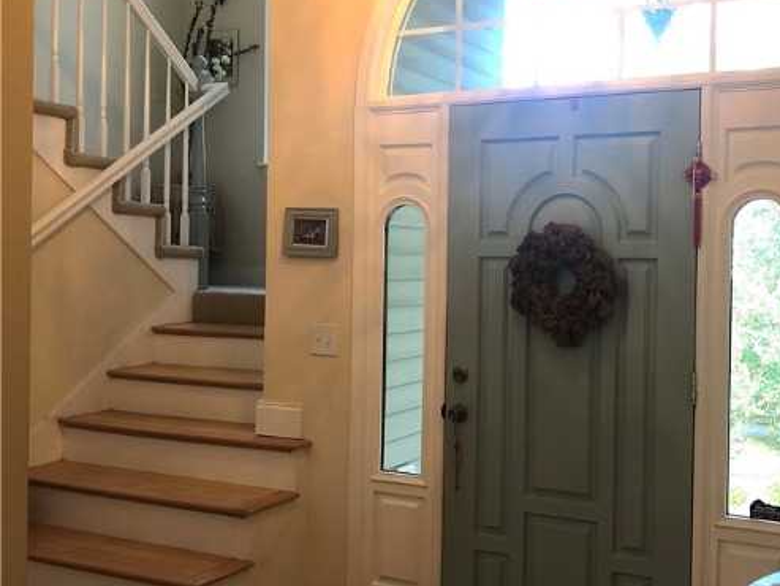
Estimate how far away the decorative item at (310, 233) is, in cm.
384.2
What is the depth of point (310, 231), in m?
3.829
